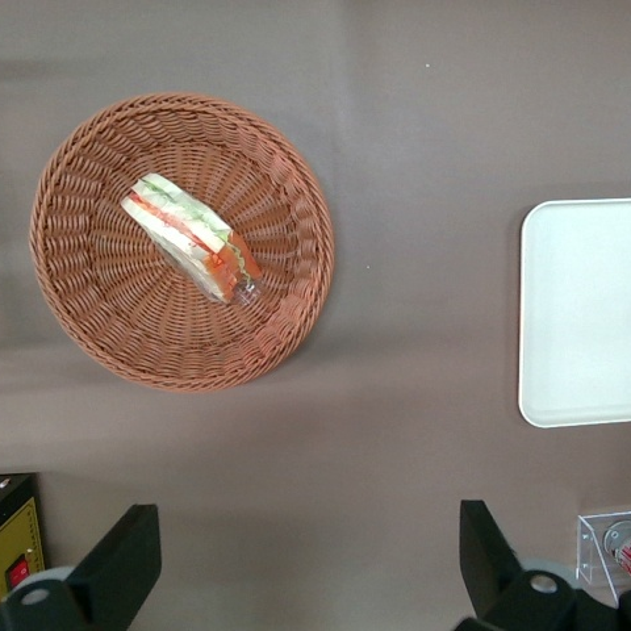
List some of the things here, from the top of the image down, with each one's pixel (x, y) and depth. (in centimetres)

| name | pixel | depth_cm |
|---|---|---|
| wrapped sandwich | [191, 233] | 44.4 |
| brown wicker basket | [109, 288] | 54.6 |

